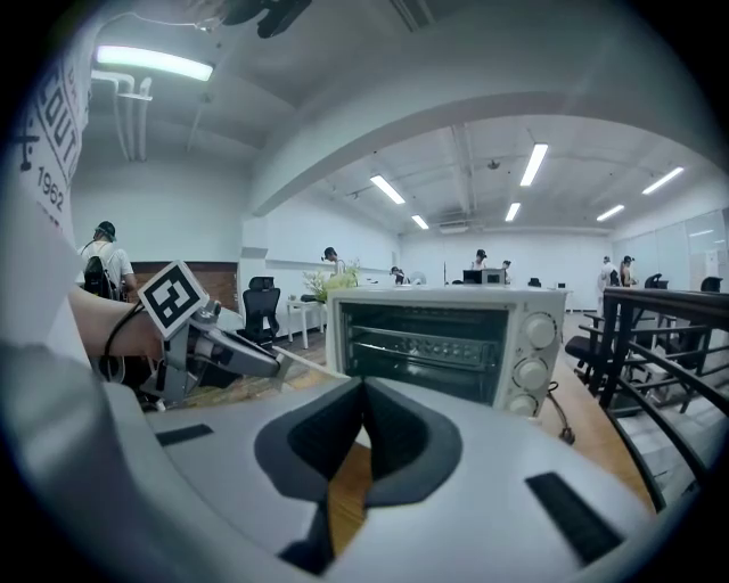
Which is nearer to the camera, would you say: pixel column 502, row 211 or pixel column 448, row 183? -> pixel column 448, row 183
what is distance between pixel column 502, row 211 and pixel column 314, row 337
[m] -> Somewhere around 6.21 meters.
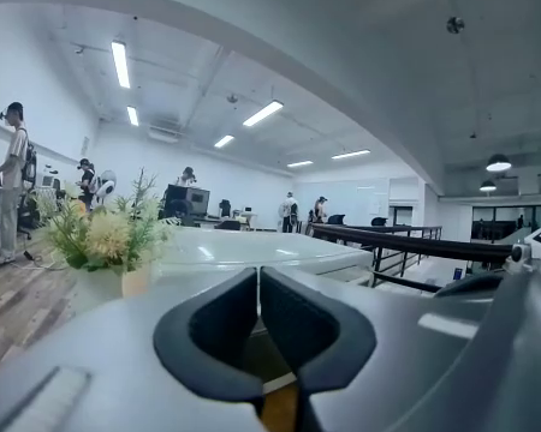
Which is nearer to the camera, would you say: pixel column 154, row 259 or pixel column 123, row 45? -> pixel column 154, row 259
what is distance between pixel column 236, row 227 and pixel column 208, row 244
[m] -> Somewhere around 2.41 meters.
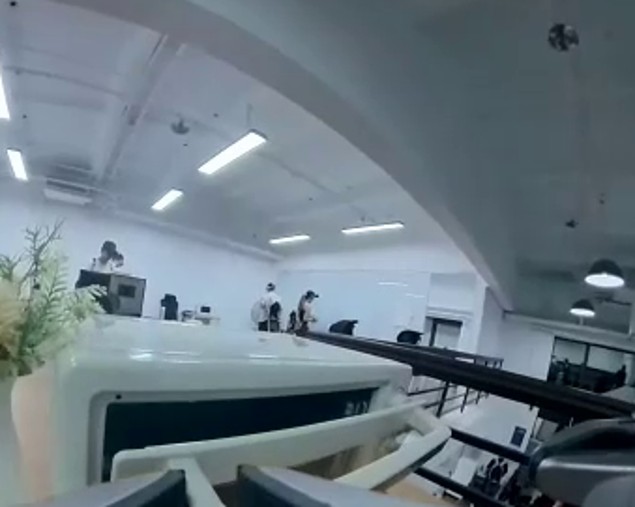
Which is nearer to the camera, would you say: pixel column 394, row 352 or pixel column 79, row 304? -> pixel column 79, row 304
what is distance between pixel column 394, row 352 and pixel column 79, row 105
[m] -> Somewhere around 4.22 meters.
